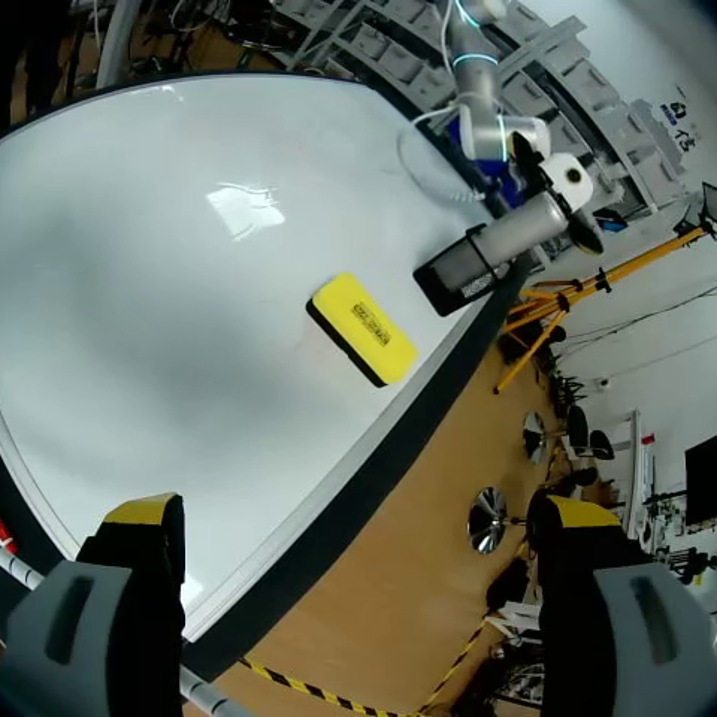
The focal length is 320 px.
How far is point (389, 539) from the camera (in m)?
1.113
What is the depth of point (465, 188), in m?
0.619
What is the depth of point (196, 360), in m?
0.215
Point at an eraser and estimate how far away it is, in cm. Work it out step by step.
Position in the image: (363, 327)
Opposite edges: (323, 283), (405, 378)
Size in the image = √((405 − 323)² + (378 − 283)²) = 125 px
True size ≈ 11.4 cm
Distance from the camera = focal length × true size ÷ size in the image = 320 × 11.4 ÷ 125 = 29.2 cm
